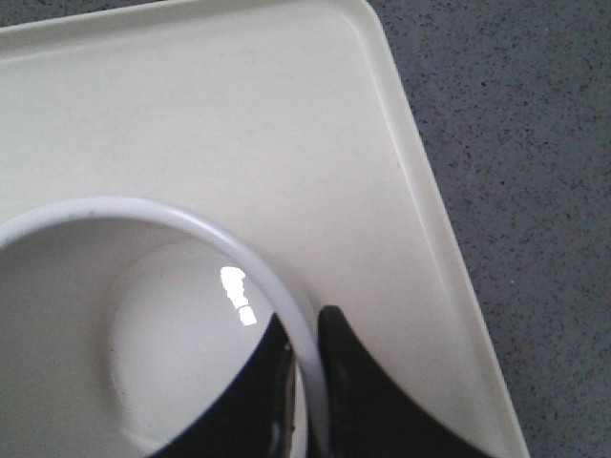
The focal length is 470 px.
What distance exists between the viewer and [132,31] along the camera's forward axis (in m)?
0.22

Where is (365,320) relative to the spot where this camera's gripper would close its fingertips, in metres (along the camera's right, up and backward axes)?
(0.026, -0.016, -0.103)

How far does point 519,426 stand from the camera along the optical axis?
223 millimetres

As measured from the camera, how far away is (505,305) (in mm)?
233

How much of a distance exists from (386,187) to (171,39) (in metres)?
0.13

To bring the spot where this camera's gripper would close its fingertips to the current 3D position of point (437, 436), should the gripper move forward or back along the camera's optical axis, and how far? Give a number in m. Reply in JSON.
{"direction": "back", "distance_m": 0.052}

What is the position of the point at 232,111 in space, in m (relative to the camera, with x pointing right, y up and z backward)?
(-0.038, 0.053, -0.230)

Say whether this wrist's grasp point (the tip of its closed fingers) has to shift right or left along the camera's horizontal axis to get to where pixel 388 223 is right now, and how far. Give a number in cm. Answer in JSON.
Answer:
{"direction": "right", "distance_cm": 3.8}

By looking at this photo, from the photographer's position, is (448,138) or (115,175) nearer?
(115,175)

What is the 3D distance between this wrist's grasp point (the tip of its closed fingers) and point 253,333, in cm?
6.6

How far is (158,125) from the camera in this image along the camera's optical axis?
8.77 inches

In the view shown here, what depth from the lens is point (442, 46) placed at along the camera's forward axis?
255 mm

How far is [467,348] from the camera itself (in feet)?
0.73

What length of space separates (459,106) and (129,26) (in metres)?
0.17

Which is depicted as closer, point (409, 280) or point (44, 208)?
point (44, 208)

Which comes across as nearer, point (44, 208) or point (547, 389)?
point (44, 208)

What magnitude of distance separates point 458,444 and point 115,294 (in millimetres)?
130

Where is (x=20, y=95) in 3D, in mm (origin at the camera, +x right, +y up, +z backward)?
(-132, 56, -215)

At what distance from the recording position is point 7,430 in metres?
0.12

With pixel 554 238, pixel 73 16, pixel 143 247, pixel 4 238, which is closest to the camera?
pixel 4 238

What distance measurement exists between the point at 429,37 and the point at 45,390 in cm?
23.7

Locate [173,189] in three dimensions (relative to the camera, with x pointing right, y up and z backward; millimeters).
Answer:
(-63, 14, -218)

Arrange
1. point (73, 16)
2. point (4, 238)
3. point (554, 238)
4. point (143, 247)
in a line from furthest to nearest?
point (554, 238), point (73, 16), point (143, 247), point (4, 238)

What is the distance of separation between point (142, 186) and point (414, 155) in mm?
133

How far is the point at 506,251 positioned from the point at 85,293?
19.3 cm

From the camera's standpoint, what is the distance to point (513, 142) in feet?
0.82

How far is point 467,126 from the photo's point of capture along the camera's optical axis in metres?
0.25
